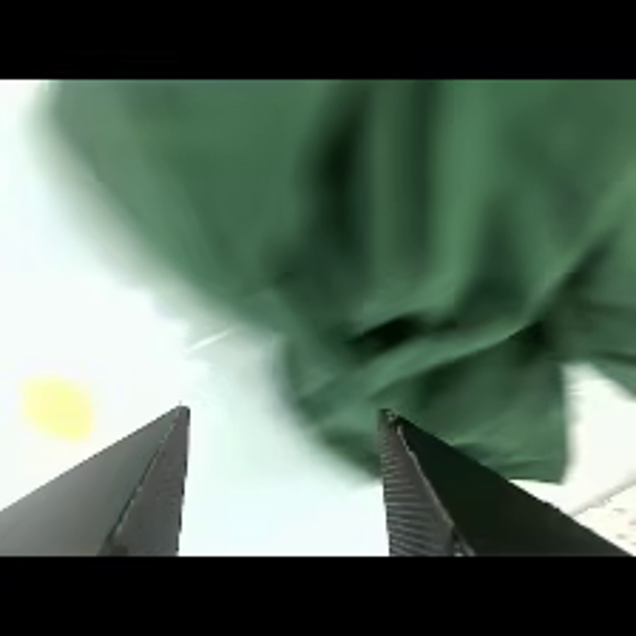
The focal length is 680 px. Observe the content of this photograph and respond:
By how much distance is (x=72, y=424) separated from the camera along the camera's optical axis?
292 mm

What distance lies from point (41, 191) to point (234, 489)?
158mm

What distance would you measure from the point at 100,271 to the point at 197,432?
0.084 metres

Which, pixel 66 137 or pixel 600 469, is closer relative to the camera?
pixel 66 137

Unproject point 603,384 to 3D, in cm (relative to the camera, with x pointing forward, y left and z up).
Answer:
(34.3, -15.4, -2.8)

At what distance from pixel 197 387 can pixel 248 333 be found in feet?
0.108

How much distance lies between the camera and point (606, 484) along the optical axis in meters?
0.371

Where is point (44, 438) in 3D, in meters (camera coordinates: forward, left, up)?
(0.293, 0.108, -0.047)

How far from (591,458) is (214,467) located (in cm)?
20.0

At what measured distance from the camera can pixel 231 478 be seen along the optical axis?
0.318 meters

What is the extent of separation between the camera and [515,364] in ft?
1.010

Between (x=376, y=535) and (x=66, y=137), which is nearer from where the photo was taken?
(x=66, y=137)

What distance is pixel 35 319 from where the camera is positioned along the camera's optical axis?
0.893ft

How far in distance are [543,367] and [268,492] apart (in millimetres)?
141

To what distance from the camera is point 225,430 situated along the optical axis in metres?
0.307

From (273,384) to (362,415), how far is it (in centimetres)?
4.3

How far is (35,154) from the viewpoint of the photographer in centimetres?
24.7

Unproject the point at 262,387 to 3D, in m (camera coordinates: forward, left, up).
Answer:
(0.301, 0.015, -0.026)

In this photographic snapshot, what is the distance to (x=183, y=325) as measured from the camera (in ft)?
0.930

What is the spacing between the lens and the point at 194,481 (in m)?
0.314
